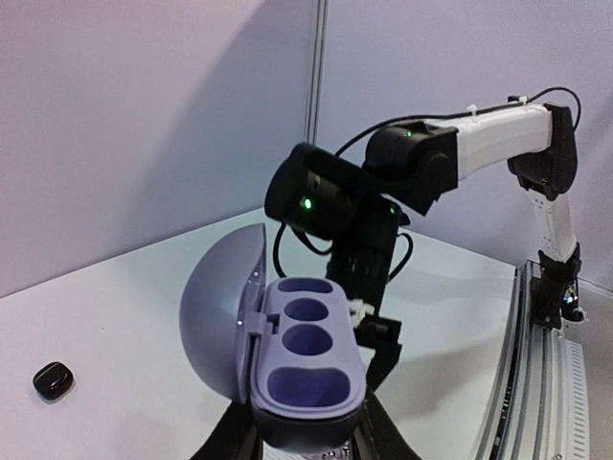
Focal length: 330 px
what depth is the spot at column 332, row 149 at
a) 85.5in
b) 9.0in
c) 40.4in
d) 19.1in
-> c
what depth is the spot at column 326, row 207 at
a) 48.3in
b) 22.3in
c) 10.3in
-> c
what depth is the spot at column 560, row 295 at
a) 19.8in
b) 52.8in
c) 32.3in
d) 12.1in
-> a
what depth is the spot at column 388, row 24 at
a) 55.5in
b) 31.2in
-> b
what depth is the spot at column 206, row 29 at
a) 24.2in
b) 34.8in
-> a
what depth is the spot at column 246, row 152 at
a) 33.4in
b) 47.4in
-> a
